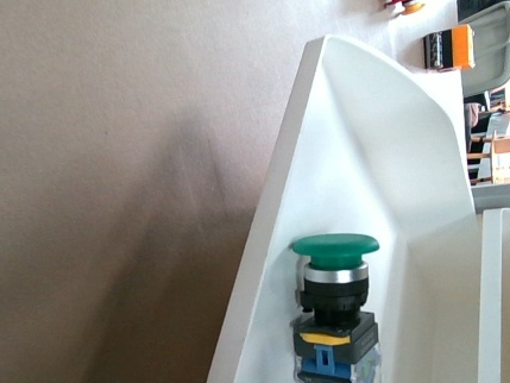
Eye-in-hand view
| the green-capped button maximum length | 1.3 inches |
